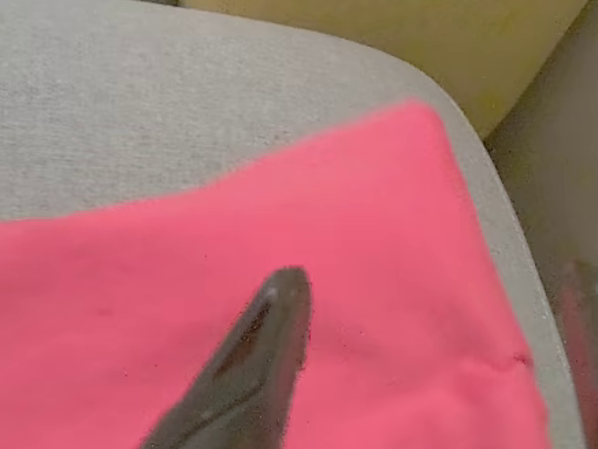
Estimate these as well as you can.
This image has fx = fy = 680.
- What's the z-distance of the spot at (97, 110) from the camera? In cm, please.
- Seen from the camera, the spot at (97, 110) lies at a depth of 30.6 cm.
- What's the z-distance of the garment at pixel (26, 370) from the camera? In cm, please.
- Seen from the camera, the garment at pixel (26, 370) lies at a depth of 20.3 cm.
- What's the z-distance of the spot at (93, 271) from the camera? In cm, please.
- Seen from the camera, the spot at (93, 271) lies at a depth of 22.6 cm.
